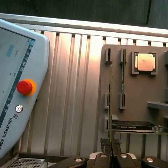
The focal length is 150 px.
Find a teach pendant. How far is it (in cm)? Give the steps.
Pixel: (8, 83)
Edges: (15, 25), (15, 143)
Apparent size = 143 - 25 = 118 px
Actual size ~ 26.5 cm
Distance = focal length * actual size / apparent size = 150 * 26.5 / 118 = 33.7 cm
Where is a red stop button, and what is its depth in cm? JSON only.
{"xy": [24, 87], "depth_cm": 30.8}
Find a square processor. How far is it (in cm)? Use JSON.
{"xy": [145, 62], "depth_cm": 36.4}
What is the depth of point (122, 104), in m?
0.35
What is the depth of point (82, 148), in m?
0.36
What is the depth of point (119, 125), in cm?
29.4
